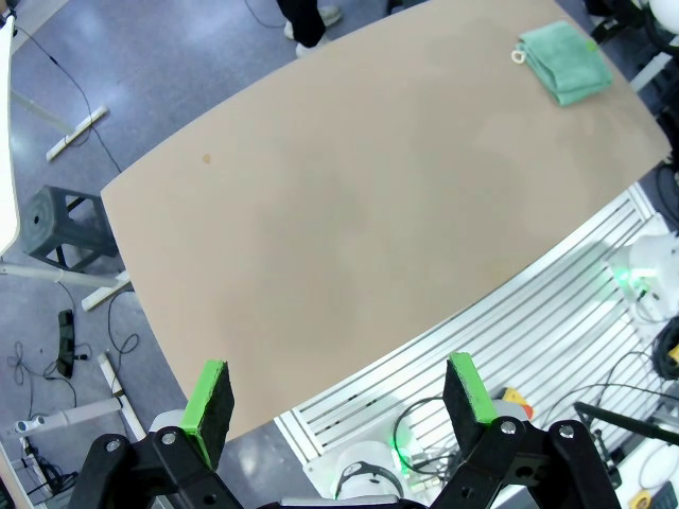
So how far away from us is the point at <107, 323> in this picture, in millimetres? It's 1640 millimetres away.
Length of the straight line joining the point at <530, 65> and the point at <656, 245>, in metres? It's about 0.494 metres.
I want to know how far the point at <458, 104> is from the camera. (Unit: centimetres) Estimated at 69.3 centimetres.
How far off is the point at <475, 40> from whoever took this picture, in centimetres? Roughly 71.2 centimetres.
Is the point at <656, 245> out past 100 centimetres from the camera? no
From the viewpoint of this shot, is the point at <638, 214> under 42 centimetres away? no
